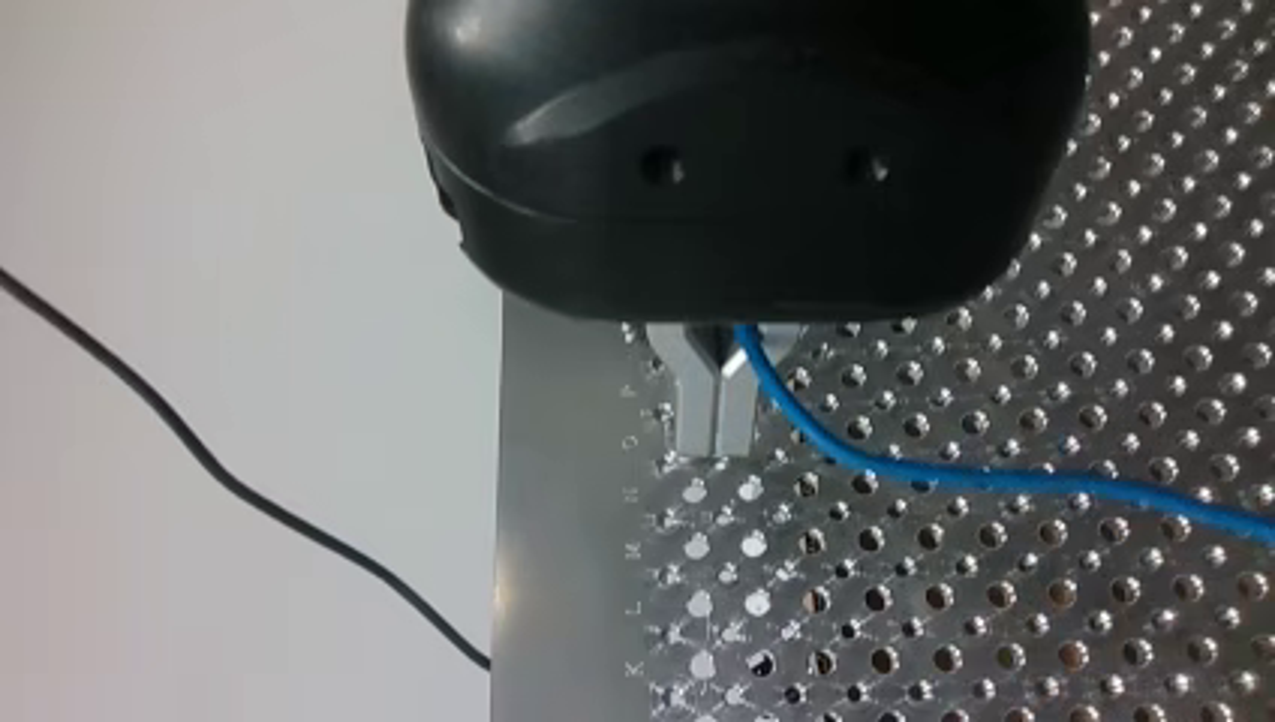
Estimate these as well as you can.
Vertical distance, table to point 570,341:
1.7 cm
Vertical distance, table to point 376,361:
0.0 cm
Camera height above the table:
33.3 cm
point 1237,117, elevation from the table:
1.6 cm
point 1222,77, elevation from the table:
1.7 cm
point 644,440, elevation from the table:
1.5 cm
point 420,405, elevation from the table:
0.0 cm
